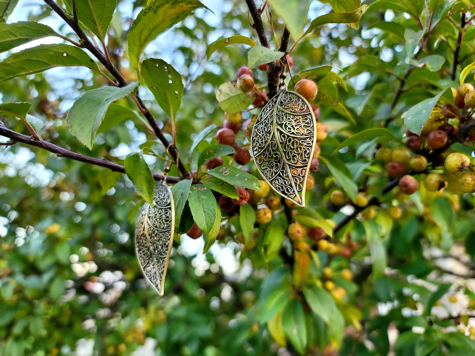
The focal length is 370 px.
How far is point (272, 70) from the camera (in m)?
0.18
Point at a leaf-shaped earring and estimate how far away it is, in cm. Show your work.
Pixel: (285, 143)
Edges: (283, 71), (287, 198)
Apparent size = √((287 − 283)² + (198 − 71)²) = 127 px
Physical size ≈ 5.4 cm
Distance = focal length × physical size ÷ apparent size = 370 × 5.4 ÷ 127 = 15.7 cm
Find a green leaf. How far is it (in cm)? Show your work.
Pixel: (93, 111)
Edges: (72, 135), (135, 81)
Apparent size = √((135 − 72)² + (135 − 81)²) = 83 px
Physical size ≈ 3.3 cm
Distance = focal length × physical size ÷ apparent size = 370 × 3.3 ÷ 83 = 14.7 cm
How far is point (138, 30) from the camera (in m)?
0.17
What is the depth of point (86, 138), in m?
0.14
